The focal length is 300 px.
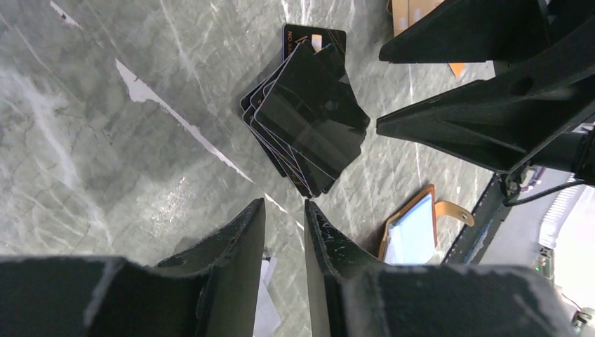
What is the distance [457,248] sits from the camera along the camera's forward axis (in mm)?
443

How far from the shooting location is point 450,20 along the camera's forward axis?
0.613 ft

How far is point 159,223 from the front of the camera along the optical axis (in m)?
0.17

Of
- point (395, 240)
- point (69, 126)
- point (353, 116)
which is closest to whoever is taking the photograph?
point (69, 126)

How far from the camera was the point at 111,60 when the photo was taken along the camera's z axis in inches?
5.45

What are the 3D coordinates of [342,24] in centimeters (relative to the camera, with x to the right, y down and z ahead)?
(3.2, -10.2, 21.2)

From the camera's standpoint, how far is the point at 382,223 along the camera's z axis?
1.013 ft

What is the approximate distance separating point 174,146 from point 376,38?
0.566ft

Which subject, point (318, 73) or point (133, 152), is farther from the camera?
point (318, 73)

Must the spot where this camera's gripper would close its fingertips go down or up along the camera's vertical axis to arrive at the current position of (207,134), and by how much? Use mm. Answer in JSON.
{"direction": "up", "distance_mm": 38}

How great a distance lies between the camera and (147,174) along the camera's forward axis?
0.16m

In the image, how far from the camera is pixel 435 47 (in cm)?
20.5

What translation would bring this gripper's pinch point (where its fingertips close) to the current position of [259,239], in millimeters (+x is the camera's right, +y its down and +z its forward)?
(-9, 12, -22)

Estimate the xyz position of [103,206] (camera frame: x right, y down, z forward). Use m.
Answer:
(-0.098, 0.018, 0.152)

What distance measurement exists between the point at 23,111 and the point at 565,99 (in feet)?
0.77

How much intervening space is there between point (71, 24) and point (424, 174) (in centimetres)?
31.9

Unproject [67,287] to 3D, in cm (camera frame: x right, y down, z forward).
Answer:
(-2.4, 1.2, 3.2)

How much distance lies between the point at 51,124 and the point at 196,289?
0.13 meters

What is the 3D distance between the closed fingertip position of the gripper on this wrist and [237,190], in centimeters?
5.7

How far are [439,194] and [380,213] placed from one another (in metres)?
0.11

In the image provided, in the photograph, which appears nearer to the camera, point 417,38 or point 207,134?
point 207,134

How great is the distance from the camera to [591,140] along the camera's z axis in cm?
44.2

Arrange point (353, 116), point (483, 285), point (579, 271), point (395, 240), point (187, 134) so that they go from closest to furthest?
1. point (483, 285)
2. point (187, 134)
3. point (353, 116)
4. point (395, 240)
5. point (579, 271)

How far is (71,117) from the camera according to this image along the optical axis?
135mm

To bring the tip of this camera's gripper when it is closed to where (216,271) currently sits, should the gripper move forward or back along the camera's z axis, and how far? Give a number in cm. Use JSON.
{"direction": "back", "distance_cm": 8.5}

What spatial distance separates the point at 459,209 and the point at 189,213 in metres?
0.30

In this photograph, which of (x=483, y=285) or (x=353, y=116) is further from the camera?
(x=353, y=116)
